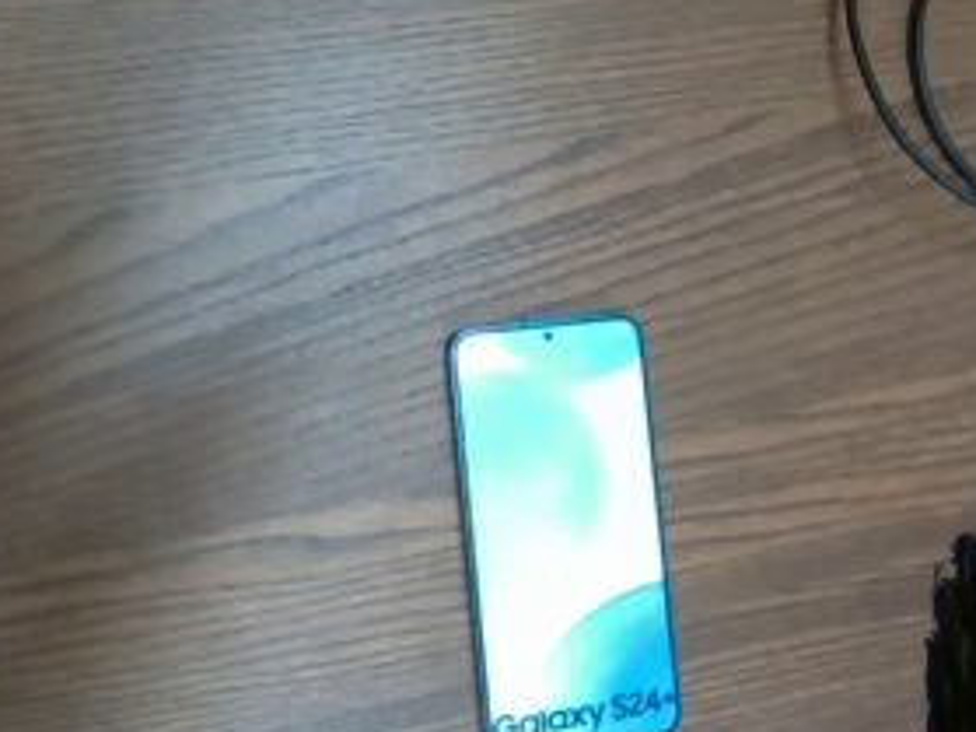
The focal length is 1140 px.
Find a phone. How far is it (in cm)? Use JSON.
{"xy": [547, 376], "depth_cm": 42.4}
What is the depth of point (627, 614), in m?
0.423
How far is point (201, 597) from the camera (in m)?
0.400
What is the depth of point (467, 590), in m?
0.420
